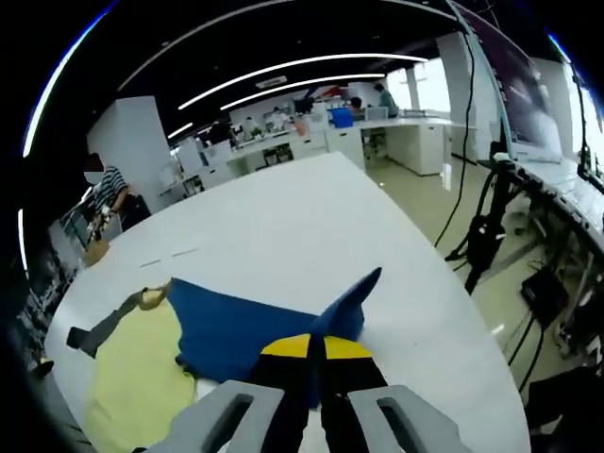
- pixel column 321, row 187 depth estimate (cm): 55
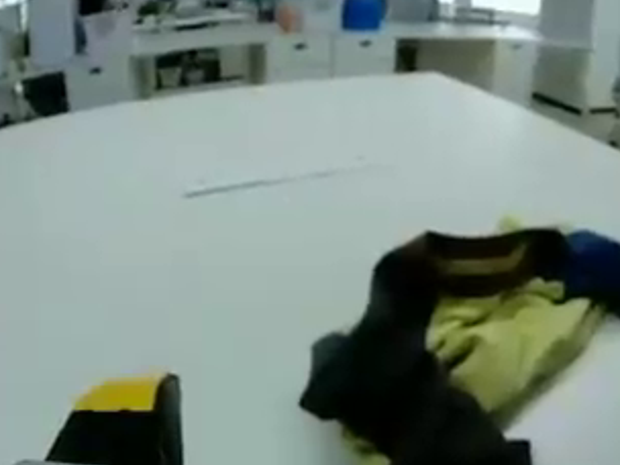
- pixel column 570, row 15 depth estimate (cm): 333
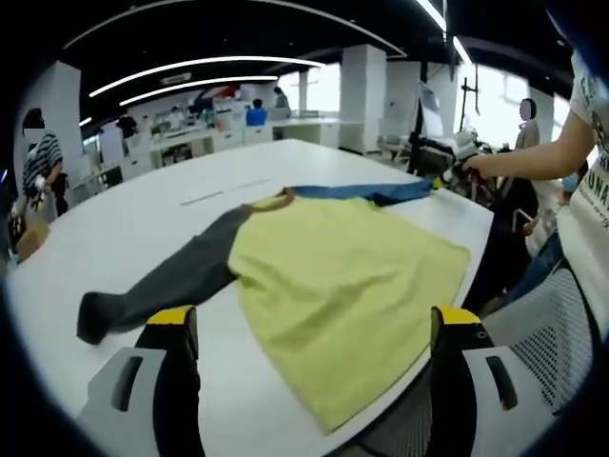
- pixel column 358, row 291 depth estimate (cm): 24
